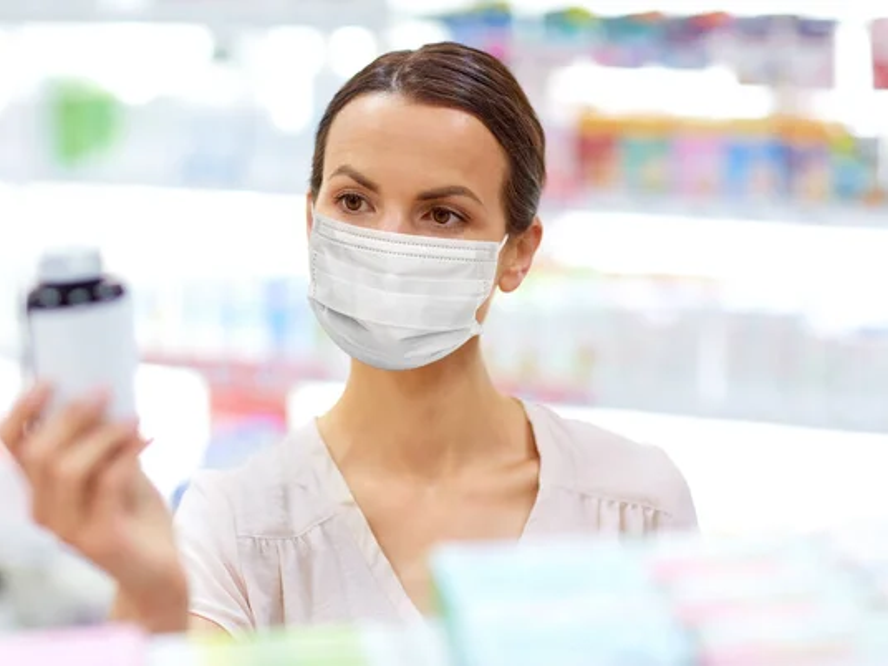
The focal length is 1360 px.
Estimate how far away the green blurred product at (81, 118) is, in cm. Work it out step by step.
Edges: (74, 81), (74, 166)
Actual size ≈ 23.9 cm
Size in the image = 166 − 81 = 85 px
Distance from the camera = focal length × actual size / size in the image = 1360 × 23.9 / 85 = 382.4 cm
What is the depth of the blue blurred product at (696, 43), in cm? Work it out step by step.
Edges: (665, 23), (727, 23)
Actual size ≈ 14.8 cm
Size in the image = 727 − 665 = 62 px
Distance from the camera = focal length × actual size / size in the image = 1360 × 14.8 / 62 = 324.6 cm
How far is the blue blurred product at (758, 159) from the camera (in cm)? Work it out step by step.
Edges: (757, 120), (757, 197)
Actual size ≈ 18.3 cm
Size in the image = 197 − 120 = 77 px
Distance from the camera = focal length × actual size / size in the image = 1360 × 18.3 / 77 = 323.2 cm
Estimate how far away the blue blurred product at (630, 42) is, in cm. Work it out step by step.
Edges: (598, 35), (664, 35)
Actual size ≈ 15.6 cm
Size in the image = 664 − 598 = 66 px
Distance from the camera = focal length × actual size / size in the image = 1360 × 15.6 / 66 = 321.5 cm
